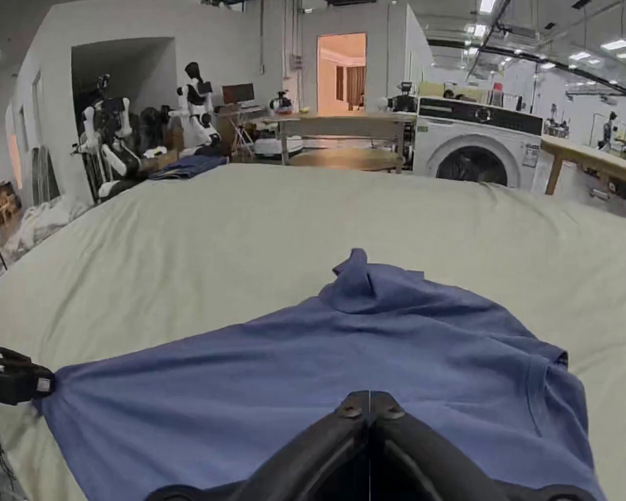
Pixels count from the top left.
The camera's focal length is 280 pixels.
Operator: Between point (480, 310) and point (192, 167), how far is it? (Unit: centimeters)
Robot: 112.2 centimeters
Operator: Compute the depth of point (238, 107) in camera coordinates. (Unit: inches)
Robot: 189.8 inches
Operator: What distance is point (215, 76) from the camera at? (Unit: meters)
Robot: 4.648 meters
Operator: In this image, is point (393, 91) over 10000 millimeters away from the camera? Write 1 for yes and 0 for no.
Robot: 0
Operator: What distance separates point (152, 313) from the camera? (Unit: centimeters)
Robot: 36.1 centimeters
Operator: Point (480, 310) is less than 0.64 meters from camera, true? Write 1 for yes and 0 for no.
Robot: 1
